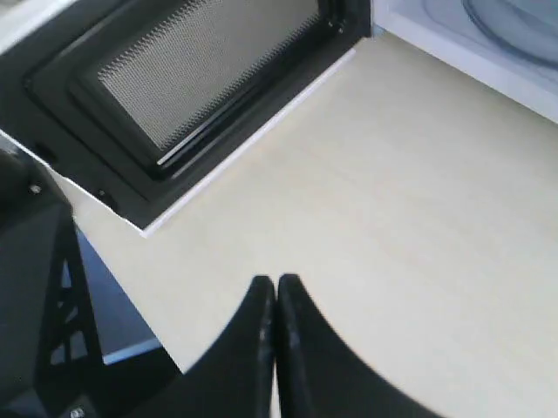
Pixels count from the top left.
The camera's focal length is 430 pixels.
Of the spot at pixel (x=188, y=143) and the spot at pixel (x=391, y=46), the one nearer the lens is the spot at pixel (x=188, y=143).
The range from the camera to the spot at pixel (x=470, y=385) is 34.7 centimetres.
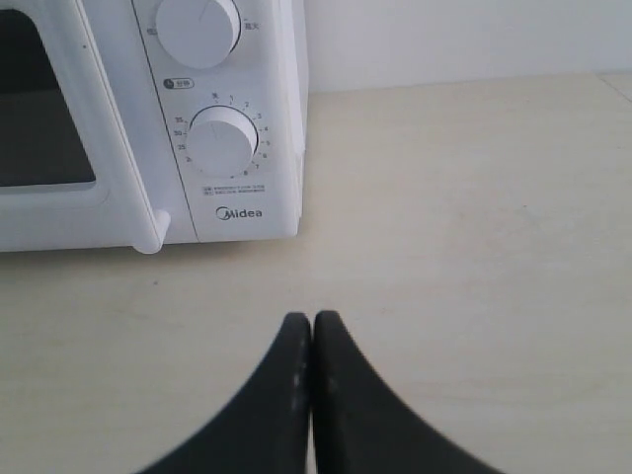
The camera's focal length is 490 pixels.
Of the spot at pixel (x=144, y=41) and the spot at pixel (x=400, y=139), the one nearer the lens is the spot at pixel (x=144, y=41).
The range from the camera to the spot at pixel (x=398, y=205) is 44.5 centimetres.
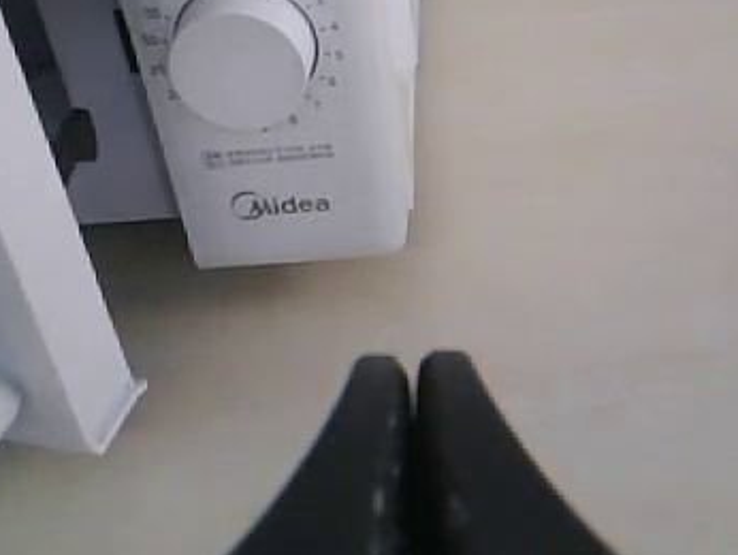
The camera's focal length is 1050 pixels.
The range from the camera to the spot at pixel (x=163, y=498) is 35.2 centimetres.
